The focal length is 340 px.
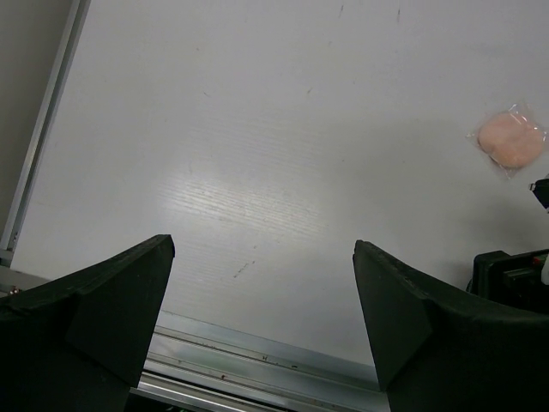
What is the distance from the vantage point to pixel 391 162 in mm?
357

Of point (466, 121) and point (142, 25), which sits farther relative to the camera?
point (142, 25)

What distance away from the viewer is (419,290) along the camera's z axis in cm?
8.8

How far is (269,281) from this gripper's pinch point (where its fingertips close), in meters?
0.212

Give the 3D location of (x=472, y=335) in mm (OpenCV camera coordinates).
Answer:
(36, 23, 61)

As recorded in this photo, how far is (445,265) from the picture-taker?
0.340 m

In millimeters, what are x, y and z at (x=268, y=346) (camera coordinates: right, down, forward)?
(-7, 143, 352)

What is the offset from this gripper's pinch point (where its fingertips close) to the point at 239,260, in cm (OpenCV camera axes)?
(-3.1, 3.8, 20.9)

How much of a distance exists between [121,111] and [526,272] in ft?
1.361

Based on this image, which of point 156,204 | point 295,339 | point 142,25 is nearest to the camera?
point 295,339

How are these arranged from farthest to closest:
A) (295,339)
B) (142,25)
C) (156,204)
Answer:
(142,25), (156,204), (295,339)

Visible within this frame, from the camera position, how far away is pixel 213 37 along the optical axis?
1.285ft

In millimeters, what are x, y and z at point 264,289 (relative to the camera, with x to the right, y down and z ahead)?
(-10, 84, 352)

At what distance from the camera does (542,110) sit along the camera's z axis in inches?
13.83

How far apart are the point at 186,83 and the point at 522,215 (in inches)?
15.28

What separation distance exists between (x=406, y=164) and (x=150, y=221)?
28.3cm

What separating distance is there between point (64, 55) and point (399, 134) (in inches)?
16.35

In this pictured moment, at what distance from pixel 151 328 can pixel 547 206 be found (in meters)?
0.252

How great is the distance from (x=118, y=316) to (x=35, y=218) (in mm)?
362

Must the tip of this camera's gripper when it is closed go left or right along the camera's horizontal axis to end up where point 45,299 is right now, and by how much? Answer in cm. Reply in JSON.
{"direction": "left", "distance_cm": 4.7}

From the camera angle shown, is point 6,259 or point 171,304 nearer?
point 171,304

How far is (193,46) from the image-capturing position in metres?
0.392

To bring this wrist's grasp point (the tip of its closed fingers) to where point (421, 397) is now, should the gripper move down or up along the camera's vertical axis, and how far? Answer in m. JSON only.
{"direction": "down", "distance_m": 0.030}

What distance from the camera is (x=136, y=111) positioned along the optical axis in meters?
0.388

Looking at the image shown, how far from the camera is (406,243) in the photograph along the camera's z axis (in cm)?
34.6

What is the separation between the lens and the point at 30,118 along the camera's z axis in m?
0.432

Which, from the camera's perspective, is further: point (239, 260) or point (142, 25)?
point (142, 25)
